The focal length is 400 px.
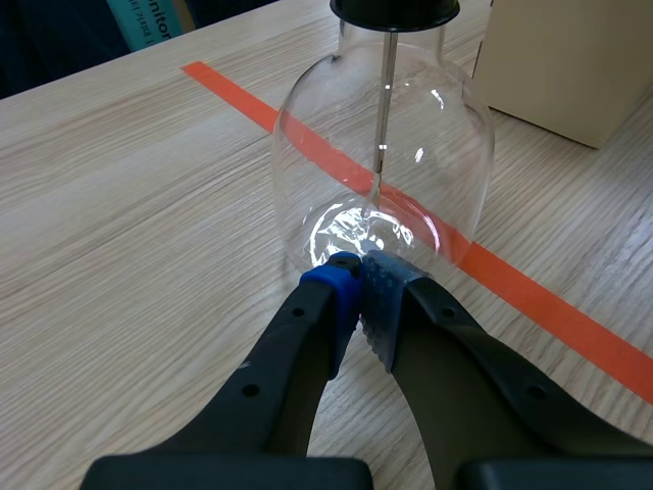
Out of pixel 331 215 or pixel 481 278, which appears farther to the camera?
pixel 481 278

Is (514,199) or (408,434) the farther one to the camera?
(514,199)

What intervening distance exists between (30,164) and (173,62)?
15.2cm

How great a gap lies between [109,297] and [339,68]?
15.7cm

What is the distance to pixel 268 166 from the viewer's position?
0.846 ft

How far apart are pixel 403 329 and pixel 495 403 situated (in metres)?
0.04

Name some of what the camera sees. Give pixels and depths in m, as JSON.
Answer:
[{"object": "cardboard box", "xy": [572, 61], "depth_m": 0.233}]

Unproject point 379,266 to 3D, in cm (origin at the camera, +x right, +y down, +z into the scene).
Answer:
(1.4, 0.4, 11.3)

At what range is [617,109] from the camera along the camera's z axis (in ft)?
0.76

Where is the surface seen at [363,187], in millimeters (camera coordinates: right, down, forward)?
(12, -24, 146)

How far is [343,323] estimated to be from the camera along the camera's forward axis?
0.372 feet

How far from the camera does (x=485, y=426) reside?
2.80 inches

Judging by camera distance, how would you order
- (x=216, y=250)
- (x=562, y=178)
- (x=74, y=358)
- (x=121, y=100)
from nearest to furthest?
(x=74, y=358) → (x=216, y=250) → (x=562, y=178) → (x=121, y=100)

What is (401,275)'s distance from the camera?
0.10 metres

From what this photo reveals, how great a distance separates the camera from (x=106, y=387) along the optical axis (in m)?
0.17

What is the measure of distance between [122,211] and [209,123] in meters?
0.10

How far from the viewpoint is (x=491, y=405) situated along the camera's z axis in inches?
2.72

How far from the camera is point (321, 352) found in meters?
0.10
